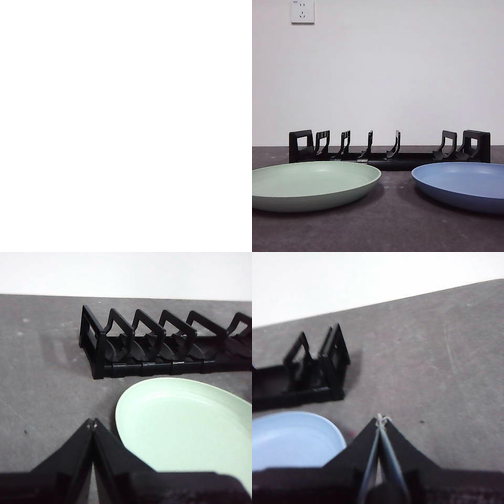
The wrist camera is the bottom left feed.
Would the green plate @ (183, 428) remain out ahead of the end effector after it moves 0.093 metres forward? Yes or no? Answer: Yes
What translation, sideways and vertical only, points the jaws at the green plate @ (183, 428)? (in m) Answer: Right: 0.112 metres, then down: 0.090 metres
